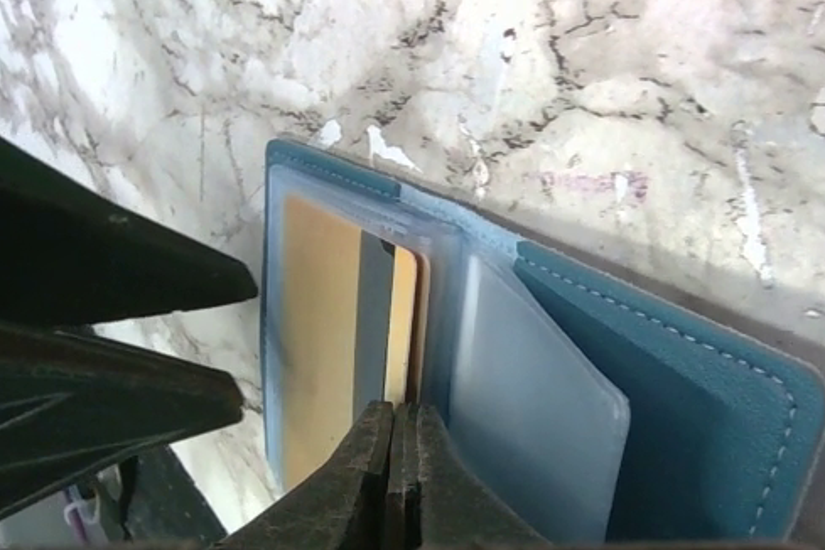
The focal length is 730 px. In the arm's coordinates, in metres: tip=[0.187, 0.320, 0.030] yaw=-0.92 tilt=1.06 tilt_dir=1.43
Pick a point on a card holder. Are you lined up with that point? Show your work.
Card holder: pixel (679, 412)
Where the gripper would land if lowered straight down: (466, 398)
Error right in the picture ≈ 0.057 m
Error up in the picture ≈ 0.013 m
Picture right, in the arm's axes = (cos(yaw), sin(yaw)) = (cos(-0.92), sin(-0.92)) = (0.606, -0.796)
Picture up, in the arm's axes = (-sin(yaw), cos(yaw)) = (0.796, 0.606)
Move = error right × picture right + error up × picture up = 0.057 × (0.606, -0.796) + 0.013 × (0.796, 0.606) = (0.045, -0.037) m
Target = tip + move = (0.187, 0.320) + (0.045, -0.037) = (0.232, 0.283) m
Distance to move = √(0.045² + (-0.037)²) = 0.058 m
Lined up (within 0.02 m)? 0.058 ≥ 0.02, so no
